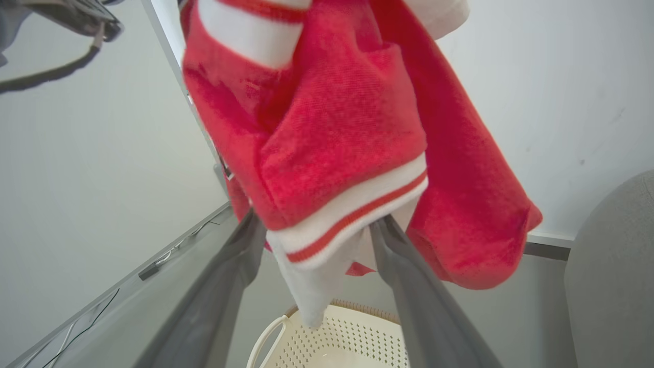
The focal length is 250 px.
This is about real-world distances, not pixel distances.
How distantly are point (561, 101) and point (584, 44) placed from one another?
0.087 m

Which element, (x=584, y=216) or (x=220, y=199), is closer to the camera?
(x=584, y=216)

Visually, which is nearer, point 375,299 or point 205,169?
point 375,299

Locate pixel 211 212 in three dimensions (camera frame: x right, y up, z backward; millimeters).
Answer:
(-443, -38, -957)

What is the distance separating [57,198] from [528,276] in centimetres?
117.4

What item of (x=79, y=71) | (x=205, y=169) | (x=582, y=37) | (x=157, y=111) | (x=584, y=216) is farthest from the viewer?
(x=205, y=169)

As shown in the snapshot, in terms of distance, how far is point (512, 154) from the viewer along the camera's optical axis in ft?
1.606

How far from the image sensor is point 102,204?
68.8 centimetres

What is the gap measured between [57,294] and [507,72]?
1.152 meters

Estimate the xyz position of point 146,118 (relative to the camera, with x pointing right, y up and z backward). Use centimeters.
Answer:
(-54.2, 25.3, -74.1)

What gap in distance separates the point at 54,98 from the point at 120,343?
2.113 ft

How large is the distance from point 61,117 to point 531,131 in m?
1.067

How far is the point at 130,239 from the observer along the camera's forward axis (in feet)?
2.468

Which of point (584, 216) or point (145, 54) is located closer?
point (584, 216)

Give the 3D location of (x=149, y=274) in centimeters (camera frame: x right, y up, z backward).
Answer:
(-59.6, -24.5, -82.8)

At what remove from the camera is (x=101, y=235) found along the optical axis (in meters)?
0.693

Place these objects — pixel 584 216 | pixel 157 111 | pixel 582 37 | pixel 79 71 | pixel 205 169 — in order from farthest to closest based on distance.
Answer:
1. pixel 205 169
2. pixel 157 111
3. pixel 79 71
4. pixel 584 216
5. pixel 582 37

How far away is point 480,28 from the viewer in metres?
0.416

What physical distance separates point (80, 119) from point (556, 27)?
3.398 ft

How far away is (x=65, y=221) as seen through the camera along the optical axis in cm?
62.7

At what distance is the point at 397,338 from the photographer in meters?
0.407

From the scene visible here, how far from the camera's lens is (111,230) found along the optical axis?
713 millimetres

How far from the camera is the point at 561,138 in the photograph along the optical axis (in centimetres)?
43.2
